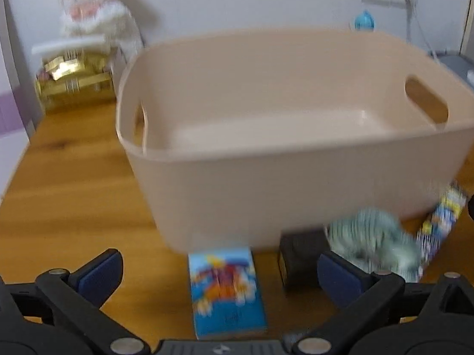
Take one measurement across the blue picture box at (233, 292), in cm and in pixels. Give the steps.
Physical size ≈ 4.6 cm
Endpoints: (191, 297), (259, 289)
Size in pixels = √((259 - 191)² + (297 - 289)²) = 68 px
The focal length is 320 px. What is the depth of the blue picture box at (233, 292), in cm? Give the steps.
Depth = focal length · physical size / size in pixels = 320 · 4.6 / 68 = 21.6 cm
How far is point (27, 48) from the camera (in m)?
0.58
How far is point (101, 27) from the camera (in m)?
0.46
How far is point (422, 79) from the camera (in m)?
0.28
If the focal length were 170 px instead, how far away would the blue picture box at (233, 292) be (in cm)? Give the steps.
Depth = focal length · physical size / size in pixels = 170 · 4.6 / 68 = 11.5 cm
